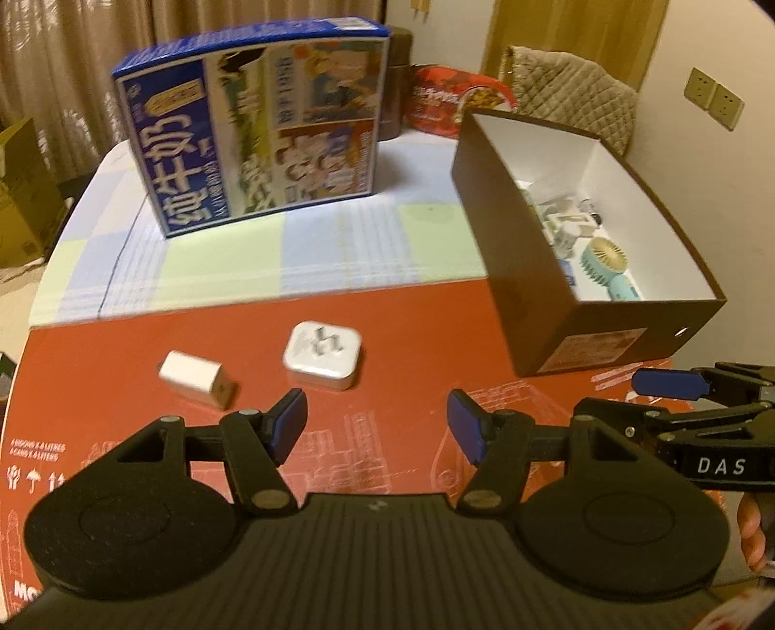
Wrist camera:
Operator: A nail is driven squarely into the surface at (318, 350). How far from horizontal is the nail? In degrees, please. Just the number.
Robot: 87
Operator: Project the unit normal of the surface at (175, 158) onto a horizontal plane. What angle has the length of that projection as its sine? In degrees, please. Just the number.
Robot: 89
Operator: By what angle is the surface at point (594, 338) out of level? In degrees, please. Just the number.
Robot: 89
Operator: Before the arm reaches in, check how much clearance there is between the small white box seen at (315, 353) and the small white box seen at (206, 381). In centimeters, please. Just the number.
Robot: 4.7
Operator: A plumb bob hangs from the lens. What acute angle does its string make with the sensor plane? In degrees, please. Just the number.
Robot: 54
